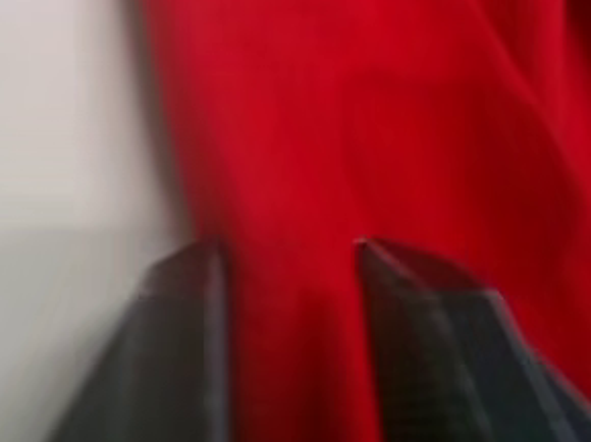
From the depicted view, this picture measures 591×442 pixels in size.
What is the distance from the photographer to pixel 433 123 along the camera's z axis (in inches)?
5.59

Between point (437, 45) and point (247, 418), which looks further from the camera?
point (437, 45)

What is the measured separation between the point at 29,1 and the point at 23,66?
0.036 ft

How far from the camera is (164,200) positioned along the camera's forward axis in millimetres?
106

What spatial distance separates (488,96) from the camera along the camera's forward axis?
0.488ft

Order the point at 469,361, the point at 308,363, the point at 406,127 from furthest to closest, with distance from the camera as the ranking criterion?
the point at 406,127 > the point at 308,363 > the point at 469,361

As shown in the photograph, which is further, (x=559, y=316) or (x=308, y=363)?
(x=559, y=316)

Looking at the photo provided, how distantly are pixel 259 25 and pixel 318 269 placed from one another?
0.042 meters

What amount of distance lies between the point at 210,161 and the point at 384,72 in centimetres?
4.4

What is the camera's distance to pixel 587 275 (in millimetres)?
143

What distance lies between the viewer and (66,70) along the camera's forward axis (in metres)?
0.108

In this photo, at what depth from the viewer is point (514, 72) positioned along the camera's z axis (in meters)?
0.156

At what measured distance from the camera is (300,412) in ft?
0.317

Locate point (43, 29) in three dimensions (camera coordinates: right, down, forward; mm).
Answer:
(-35, -27, 109)

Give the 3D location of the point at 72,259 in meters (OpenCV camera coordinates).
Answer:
(-0.028, 0.005, 0.098)

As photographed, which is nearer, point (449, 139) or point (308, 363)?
point (308, 363)

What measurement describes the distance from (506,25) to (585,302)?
0.061 metres

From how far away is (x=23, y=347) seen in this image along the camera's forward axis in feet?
0.297

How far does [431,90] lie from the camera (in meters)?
0.144

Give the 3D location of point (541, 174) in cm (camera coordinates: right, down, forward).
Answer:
(4.3, -0.8, 14.7)

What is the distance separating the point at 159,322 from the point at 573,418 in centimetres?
3.6

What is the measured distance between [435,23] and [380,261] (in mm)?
74

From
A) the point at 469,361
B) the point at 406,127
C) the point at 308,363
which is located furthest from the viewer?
the point at 406,127
